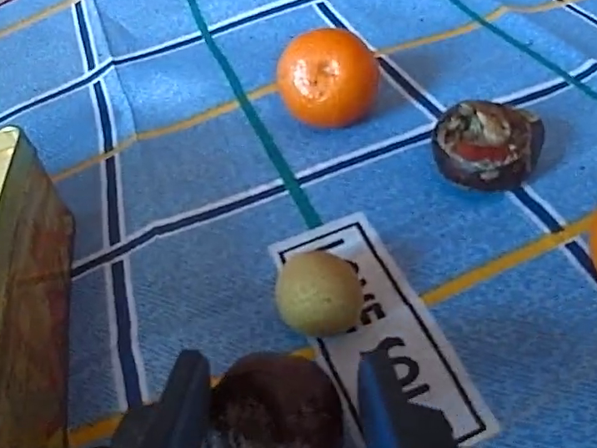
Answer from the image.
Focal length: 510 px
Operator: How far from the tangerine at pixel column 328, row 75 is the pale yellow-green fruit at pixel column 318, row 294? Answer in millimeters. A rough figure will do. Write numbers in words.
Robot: One hundred seven millimetres
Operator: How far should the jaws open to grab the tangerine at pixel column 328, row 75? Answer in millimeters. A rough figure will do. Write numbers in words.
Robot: Forty-five millimetres
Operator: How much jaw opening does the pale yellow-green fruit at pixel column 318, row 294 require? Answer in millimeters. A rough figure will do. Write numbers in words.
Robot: Twenty-five millimetres
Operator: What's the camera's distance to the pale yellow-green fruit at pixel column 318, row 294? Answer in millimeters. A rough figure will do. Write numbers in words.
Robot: One hundred forty-five millimetres
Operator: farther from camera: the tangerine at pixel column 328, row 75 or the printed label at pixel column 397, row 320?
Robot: The tangerine
